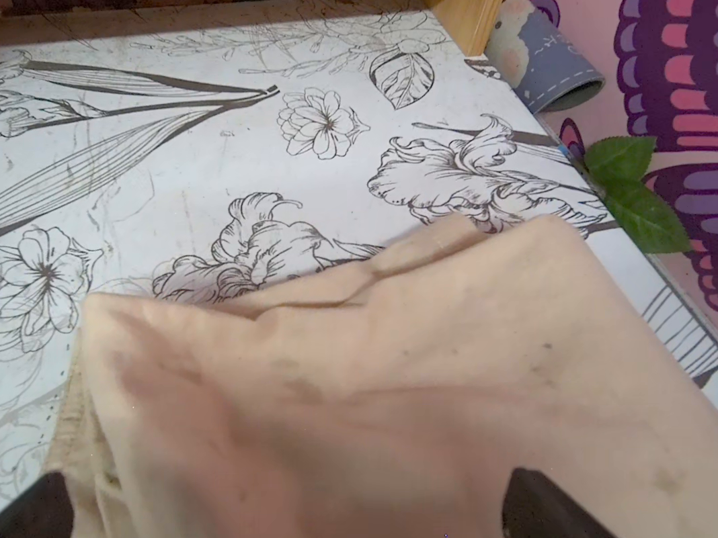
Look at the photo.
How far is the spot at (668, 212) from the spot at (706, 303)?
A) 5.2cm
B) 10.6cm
A)
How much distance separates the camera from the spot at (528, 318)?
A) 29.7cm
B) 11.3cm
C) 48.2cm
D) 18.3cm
D)
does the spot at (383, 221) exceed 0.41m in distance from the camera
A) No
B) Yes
A)
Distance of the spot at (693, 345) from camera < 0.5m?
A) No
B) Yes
B)
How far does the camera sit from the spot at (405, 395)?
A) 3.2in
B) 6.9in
B)
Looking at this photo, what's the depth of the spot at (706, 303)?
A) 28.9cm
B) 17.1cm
A)
